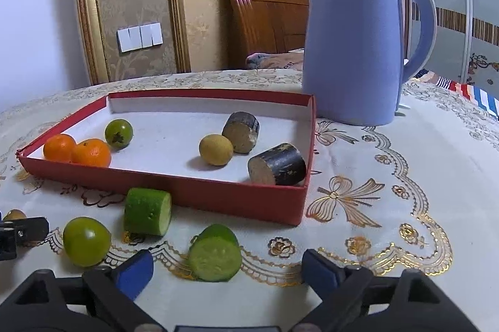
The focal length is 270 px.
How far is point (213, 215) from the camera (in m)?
0.20
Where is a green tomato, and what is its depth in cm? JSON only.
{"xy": [85, 236], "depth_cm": 15.5}
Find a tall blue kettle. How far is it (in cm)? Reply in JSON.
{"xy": [356, 72], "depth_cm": 29.0}
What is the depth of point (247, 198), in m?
0.18
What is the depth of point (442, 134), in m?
0.29
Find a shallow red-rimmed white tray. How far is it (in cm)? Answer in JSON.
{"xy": [169, 121], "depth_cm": 34.9}
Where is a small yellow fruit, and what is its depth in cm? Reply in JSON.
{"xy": [216, 148], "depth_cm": 23.8}
